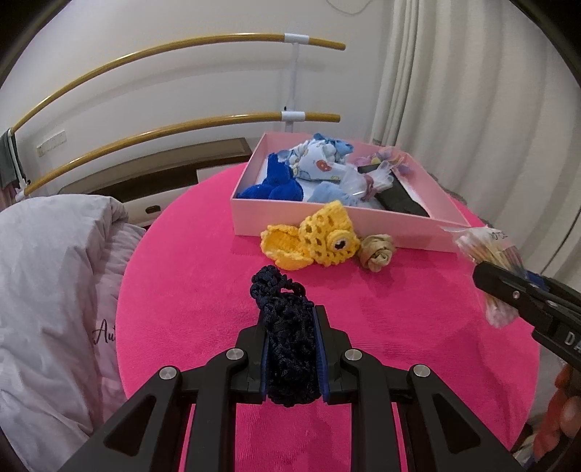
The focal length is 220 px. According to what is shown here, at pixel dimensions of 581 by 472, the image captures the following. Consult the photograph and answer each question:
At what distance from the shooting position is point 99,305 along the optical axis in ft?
1.391

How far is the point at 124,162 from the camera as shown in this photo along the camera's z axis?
54.44 inches

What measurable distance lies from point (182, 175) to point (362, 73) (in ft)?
5.475

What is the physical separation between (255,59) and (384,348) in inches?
67.97

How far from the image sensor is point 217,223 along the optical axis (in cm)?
29.8

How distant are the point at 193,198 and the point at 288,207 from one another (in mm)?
181

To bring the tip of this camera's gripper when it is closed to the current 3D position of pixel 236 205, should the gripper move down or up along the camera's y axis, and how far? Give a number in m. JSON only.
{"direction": "up", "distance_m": 0.086}

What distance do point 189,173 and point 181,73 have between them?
29.19 inches

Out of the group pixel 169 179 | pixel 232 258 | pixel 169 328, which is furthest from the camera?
pixel 169 179

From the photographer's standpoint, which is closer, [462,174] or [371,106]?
[462,174]

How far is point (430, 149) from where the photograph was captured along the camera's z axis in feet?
4.066

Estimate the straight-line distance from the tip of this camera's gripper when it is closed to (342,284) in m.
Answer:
0.121

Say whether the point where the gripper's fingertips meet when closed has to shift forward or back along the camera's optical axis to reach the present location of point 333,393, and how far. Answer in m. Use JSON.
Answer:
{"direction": "back", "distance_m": 0.066}

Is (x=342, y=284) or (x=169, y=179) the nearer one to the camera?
(x=342, y=284)

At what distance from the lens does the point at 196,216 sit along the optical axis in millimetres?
306

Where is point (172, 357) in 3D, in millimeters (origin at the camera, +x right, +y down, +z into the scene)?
(-101, 92, 169)

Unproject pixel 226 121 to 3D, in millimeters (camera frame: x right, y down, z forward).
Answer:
(-380, -808, 1223)

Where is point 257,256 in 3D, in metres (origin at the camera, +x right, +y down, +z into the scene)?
(-0.034, 0.004, 0.258)

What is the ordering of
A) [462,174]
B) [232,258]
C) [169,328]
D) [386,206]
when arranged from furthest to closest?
1. [462,174]
2. [386,206]
3. [232,258]
4. [169,328]

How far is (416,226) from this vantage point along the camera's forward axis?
252 millimetres

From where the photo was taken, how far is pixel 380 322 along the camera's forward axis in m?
0.207

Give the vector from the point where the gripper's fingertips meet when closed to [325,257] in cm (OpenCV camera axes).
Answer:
(3.6, -3.0, 8.9)

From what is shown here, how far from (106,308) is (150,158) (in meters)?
1.427

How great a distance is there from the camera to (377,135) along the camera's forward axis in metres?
1.578

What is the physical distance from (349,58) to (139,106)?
1.595 metres

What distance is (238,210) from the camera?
0.249 meters

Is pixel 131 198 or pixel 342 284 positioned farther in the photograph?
pixel 131 198
